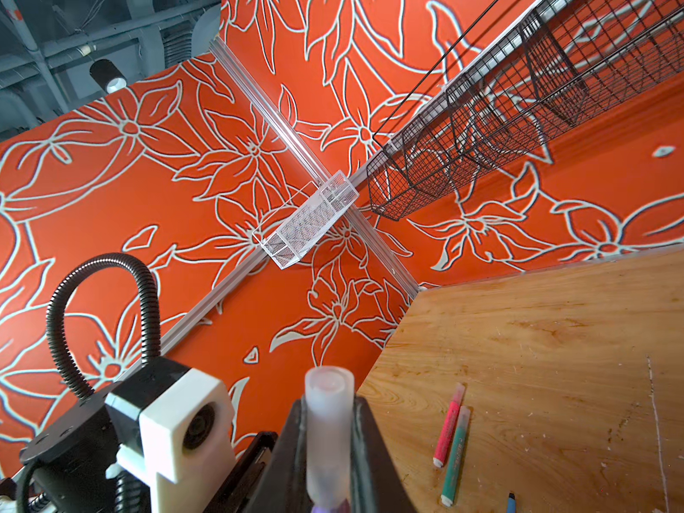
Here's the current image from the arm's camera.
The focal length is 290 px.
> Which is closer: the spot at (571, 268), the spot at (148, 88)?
spot at (571, 268)
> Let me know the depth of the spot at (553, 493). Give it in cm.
34.3
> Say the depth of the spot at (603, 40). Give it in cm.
38.2
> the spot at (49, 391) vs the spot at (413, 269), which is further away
spot at (413, 269)
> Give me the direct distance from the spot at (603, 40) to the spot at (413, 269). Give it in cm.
63.4
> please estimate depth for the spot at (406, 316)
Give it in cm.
87.0
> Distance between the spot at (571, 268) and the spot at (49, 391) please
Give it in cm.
101.7
